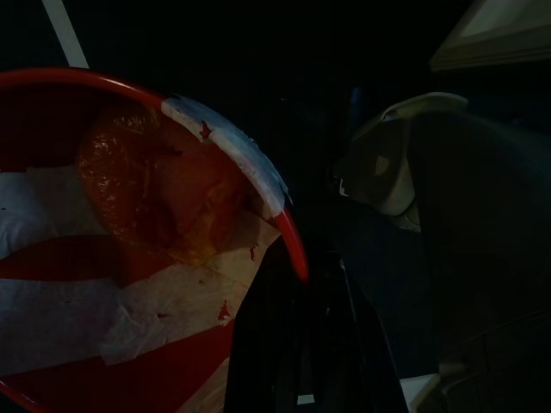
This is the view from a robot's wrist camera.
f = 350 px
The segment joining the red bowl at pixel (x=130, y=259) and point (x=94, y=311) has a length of 2.7 centimeters.
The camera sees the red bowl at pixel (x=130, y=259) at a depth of 15.6 centimeters.
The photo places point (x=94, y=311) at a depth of 15.1 centimeters.
